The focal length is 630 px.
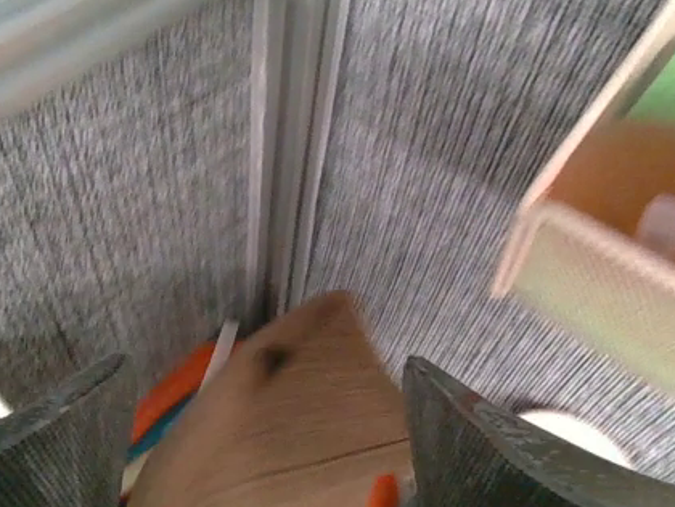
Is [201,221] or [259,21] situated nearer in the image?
[259,21]

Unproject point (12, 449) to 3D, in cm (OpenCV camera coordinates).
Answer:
(-4.5, 2.7, 8.2)

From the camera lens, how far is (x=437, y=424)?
116 mm

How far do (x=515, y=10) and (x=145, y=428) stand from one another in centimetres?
41.6

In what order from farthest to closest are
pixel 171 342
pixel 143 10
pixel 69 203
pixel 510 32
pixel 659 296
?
pixel 171 342, pixel 510 32, pixel 69 203, pixel 143 10, pixel 659 296

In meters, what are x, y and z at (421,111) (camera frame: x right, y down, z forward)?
(0.053, -0.091, 0.420)

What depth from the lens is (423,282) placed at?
0.52 m

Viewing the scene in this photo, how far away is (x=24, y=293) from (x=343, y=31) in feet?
0.83

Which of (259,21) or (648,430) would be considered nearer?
(259,21)

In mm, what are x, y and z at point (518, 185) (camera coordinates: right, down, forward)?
(114, -42, 417)

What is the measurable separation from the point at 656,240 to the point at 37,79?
0.737 feet

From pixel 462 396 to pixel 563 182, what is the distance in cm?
10.3

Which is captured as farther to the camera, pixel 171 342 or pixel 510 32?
pixel 171 342

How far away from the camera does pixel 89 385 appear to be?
4.40 inches

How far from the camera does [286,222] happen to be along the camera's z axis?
53.4 cm

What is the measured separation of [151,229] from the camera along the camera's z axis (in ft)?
1.35

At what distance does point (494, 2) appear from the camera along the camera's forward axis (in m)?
0.35

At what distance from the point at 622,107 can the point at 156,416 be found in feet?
1.43

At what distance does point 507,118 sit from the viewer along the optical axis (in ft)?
1.28

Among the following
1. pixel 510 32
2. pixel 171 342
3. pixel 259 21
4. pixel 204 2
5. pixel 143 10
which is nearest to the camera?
pixel 143 10

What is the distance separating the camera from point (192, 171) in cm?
41.2

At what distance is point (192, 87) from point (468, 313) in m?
0.28

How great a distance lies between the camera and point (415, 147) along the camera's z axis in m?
0.44
